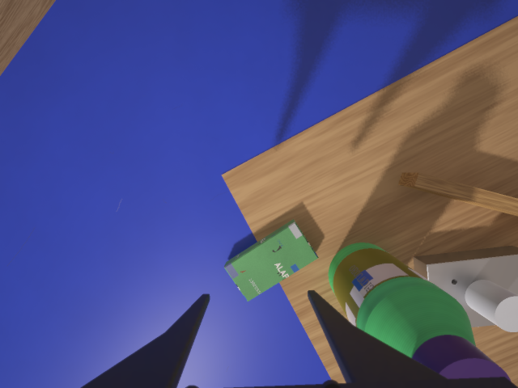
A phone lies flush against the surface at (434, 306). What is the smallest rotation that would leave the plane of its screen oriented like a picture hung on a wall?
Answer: 32°
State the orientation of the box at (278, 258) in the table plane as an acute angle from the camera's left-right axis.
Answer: 34°
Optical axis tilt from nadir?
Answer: 6°
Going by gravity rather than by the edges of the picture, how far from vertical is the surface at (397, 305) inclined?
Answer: 32°
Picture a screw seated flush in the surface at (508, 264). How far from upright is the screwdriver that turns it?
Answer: 0°
